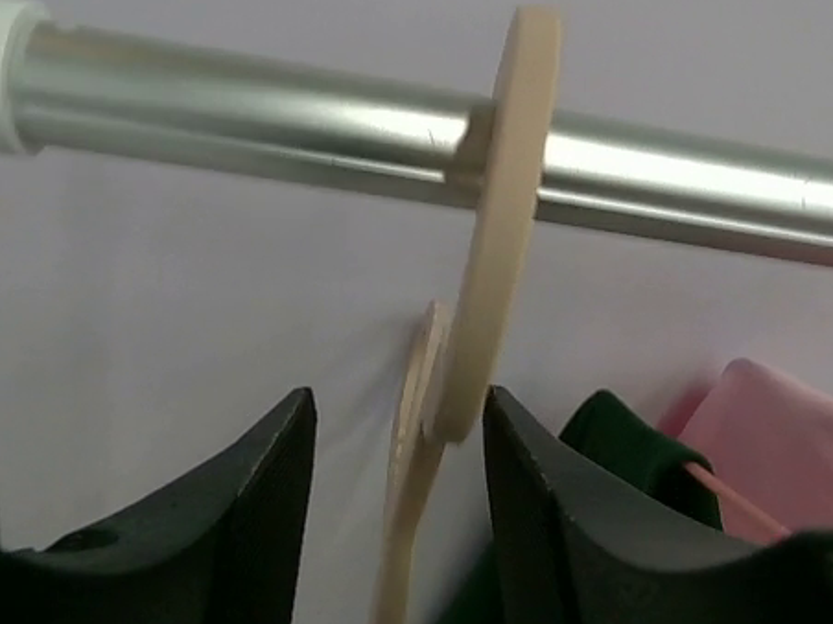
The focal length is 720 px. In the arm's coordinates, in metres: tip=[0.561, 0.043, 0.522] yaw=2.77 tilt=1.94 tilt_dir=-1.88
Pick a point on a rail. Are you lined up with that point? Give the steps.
Rail: at (271, 120)
Spot straight below the gripper: (395, 404)
Offset right in the picture ≈ -0.029 m
Offset up in the picture ≈ -0.006 m (measured in the arm's xy plane; from this camera angle, the point appears above the landing spot)
Picture right, in the arm's axes = (cos(yaw), sin(yaw)) = (cos(2.77), sin(2.77)) = (-0.932, 0.363)
Picture up, in the arm's axes = (-sin(yaw), cos(yaw)) = (-0.363, -0.932)
Move = offset right · picture right + offset up · picture up = -0.029 · (-0.932, 0.363) + (-0.006) · (-0.363, -0.932) = (0.029, -0.005) m
New position = tip + move = (0.561, 0.043) + (0.029, -0.005) = (0.590, 0.038) m
Distance to move = √(0.029² + (-0.005)²) = 0.029 m
Lined up (within 0.02 m)? 0.029 ≥ 0.02, so no
